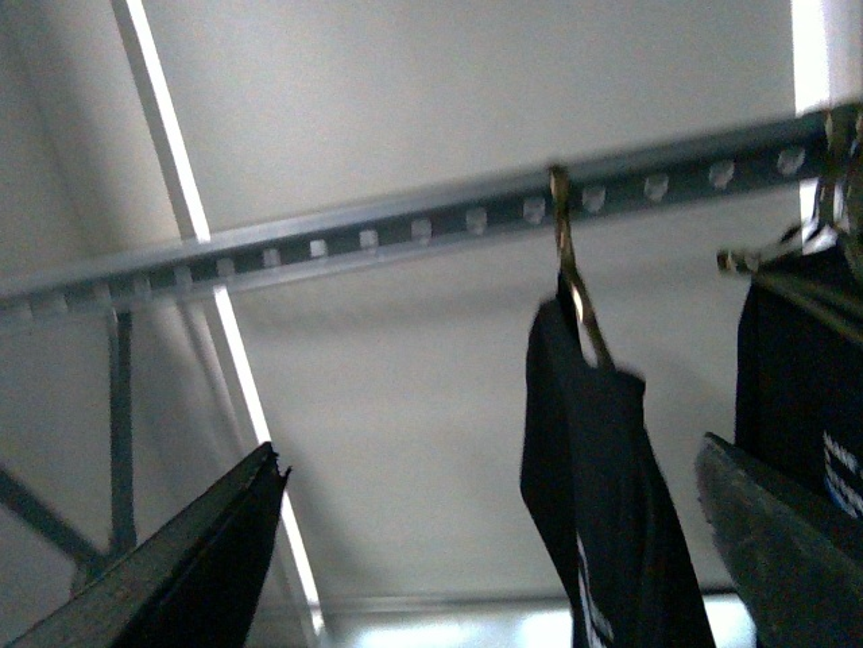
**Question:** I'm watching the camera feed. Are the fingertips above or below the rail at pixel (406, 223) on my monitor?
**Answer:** below

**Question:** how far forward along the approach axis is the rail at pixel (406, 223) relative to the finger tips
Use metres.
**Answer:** roughly 0.404 metres

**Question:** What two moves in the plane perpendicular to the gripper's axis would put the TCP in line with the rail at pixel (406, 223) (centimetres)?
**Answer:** left: 3.3 centimetres; down: 9.4 centimetres

